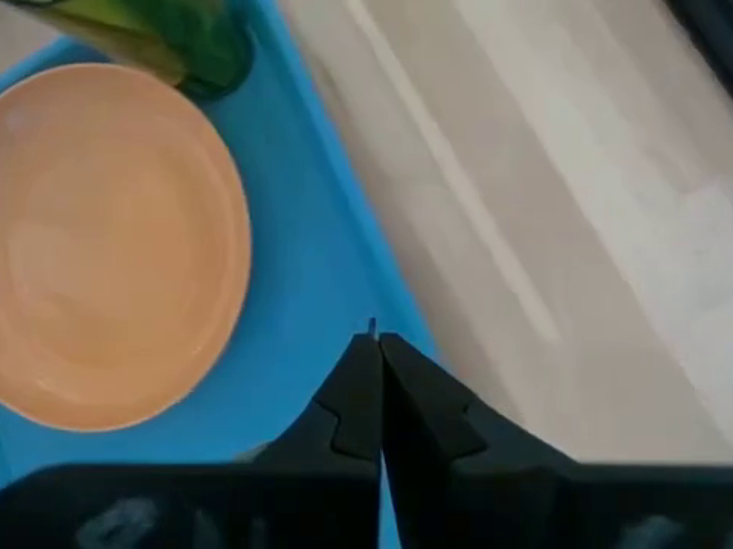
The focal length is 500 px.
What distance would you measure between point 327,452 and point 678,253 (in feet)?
1.04

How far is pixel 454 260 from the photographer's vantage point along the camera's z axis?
1.065ft

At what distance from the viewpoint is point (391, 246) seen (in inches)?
12.94

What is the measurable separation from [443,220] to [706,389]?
18.3 cm

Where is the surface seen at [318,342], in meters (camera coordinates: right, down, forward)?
(-0.033, 0.045, 0.330)

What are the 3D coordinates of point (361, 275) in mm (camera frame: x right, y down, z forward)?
(-4, 0, 327)

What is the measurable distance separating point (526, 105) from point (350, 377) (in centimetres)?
28.7

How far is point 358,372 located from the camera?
8.3cm

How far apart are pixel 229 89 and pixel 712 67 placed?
0.30 m

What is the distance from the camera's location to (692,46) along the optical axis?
30.8cm

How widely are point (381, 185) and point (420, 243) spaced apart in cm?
4.7

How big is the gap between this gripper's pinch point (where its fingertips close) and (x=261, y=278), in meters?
0.24

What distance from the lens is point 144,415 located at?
32.5cm

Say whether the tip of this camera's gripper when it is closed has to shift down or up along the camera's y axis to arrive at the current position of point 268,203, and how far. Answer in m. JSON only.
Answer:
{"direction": "up", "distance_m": 0.067}

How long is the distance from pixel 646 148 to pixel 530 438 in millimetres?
303

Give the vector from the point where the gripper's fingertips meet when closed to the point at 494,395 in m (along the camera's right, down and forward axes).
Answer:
(0.079, 0.059, 0.212)

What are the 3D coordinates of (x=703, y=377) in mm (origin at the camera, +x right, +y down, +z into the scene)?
(197, 61, 307)

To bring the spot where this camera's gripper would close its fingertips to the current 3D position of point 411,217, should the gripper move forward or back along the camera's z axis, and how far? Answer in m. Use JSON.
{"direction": "forward", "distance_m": 0.218}

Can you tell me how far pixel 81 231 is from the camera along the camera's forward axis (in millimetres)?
341

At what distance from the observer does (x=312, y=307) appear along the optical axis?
13.03 inches

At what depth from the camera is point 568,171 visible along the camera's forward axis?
0.32m

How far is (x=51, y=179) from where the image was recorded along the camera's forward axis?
33.9 cm
